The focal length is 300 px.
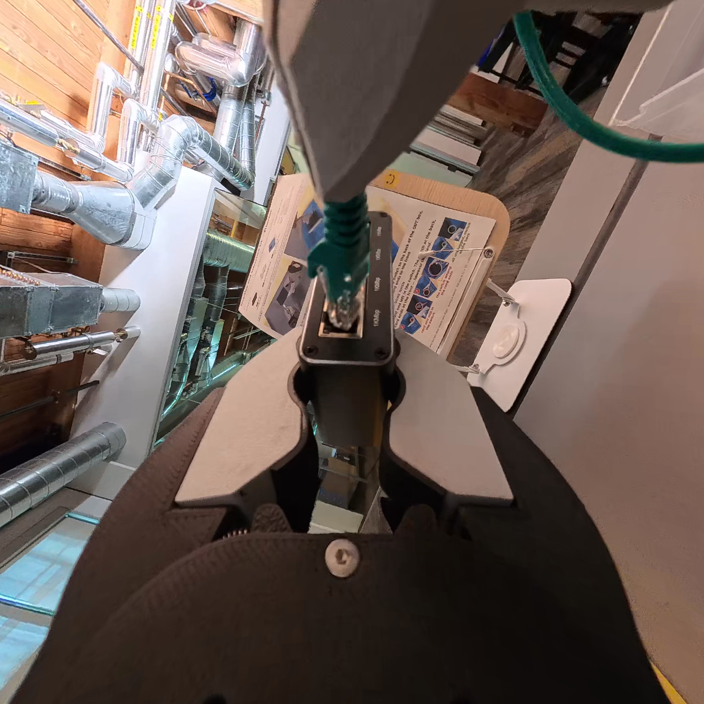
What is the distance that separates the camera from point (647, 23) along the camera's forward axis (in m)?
0.463

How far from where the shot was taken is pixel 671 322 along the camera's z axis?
27.9cm

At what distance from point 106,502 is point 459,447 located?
159.30 inches

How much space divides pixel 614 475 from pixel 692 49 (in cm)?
41.8

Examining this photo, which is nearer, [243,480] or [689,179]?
[243,480]

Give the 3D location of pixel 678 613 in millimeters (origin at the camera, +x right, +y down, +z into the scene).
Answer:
(230, 184, 208)

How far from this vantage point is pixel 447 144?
3628 millimetres

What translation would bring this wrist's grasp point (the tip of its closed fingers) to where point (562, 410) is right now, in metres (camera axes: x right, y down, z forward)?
(0.258, 0.081, 0.217)

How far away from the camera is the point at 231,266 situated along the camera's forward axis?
4.454 m

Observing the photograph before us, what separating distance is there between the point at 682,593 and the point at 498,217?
0.400 metres

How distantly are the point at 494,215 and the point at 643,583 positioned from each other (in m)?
0.405

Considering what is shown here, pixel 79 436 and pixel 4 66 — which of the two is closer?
pixel 4 66

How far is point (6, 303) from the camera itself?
5.296ft

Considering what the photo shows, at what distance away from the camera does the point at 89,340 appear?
2227 mm

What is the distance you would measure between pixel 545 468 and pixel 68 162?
11.731ft

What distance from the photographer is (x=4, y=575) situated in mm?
2211

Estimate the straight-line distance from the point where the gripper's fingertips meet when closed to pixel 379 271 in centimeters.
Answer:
4.5

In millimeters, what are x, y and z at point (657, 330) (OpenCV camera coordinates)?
(299, -21, 289)

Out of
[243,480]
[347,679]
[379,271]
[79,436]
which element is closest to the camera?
[347,679]

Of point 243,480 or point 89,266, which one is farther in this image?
point 89,266

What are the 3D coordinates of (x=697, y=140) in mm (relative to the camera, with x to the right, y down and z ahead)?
(345, -211, 295)

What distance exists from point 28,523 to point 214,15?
15.178 ft

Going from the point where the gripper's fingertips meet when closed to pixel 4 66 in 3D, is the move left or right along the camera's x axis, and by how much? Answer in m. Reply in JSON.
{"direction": "left", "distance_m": 2.129}

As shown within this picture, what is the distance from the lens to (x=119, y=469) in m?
2.898

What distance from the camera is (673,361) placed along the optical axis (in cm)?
26.6

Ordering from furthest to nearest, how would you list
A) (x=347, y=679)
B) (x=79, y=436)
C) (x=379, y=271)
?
(x=79, y=436)
(x=379, y=271)
(x=347, y=679)

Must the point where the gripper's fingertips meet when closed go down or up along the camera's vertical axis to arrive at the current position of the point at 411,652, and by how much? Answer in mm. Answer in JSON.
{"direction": "down", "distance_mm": 50}
